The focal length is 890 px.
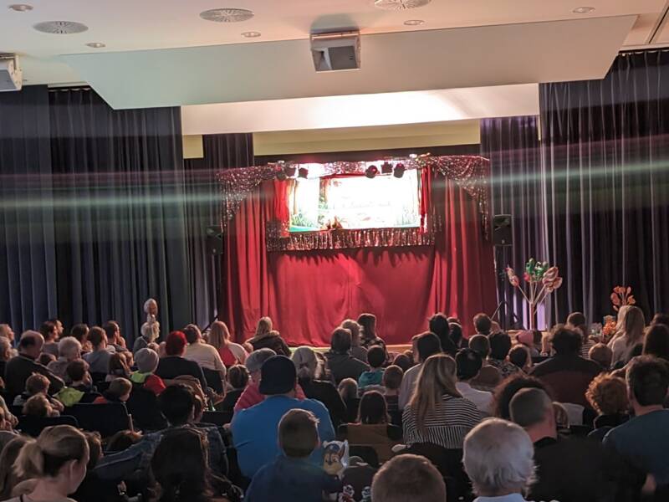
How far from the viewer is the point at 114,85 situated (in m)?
10.4

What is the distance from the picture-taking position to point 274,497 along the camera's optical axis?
3.03m

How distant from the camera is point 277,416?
13.4ft

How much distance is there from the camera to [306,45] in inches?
373

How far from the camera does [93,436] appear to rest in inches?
152

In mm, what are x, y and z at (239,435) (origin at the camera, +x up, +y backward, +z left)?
(-848, -4102, 436)

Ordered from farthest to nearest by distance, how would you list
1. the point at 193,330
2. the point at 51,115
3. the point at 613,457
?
the point at 51,115 → the point at 193,330 → the point at 613,457

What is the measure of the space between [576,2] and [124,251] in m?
6.47

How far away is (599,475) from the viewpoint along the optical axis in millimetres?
3062

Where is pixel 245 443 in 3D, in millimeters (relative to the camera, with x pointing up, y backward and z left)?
(-883, -4086, 408)

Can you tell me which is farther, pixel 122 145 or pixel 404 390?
pixel 122 145

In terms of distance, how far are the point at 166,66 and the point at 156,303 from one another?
10.6 feet

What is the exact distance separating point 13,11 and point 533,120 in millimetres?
7035

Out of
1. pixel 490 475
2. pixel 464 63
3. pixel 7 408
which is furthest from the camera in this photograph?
pixel 464 63

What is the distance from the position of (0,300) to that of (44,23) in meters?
4.37

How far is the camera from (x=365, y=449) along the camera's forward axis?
3.79m

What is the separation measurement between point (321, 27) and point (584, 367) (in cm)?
499

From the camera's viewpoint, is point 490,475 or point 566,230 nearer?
point 490,475

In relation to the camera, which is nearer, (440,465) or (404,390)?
(440,465)

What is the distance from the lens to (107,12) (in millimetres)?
8062

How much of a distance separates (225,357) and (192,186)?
5490 mm

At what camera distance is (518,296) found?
12492mm

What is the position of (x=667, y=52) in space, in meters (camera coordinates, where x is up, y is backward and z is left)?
(2.39, -10.75, -4.02)
